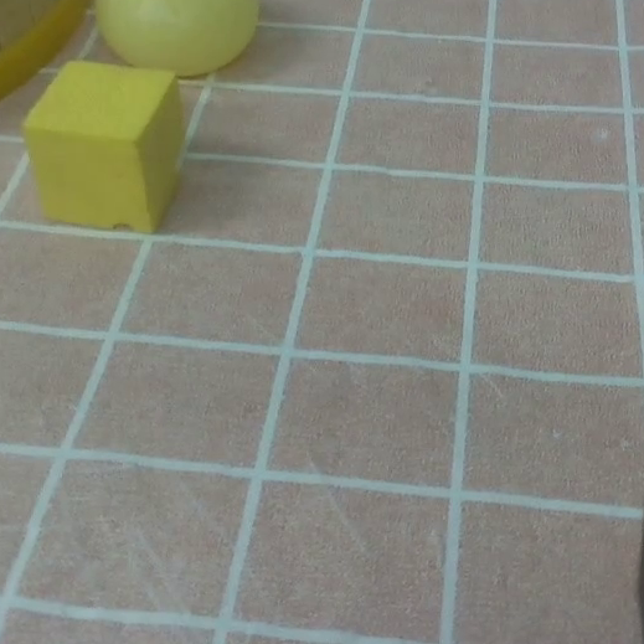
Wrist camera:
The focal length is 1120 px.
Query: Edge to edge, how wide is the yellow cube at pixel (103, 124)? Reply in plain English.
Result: For the yellow cube at pixel (103, 124), the width is 4.5 cm.
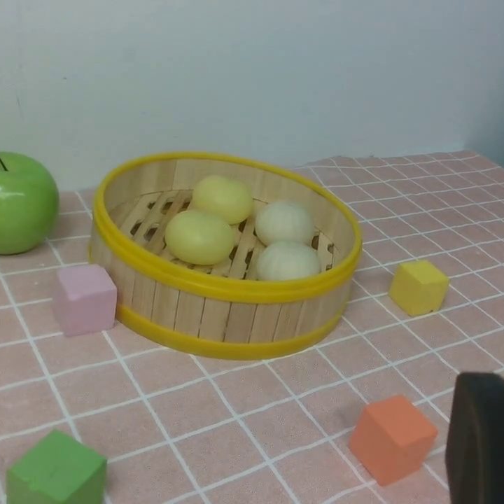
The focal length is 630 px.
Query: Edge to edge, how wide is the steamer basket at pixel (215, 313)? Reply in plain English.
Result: For the steamer basket at pixel (215, 313), the width is 19.6 cm.
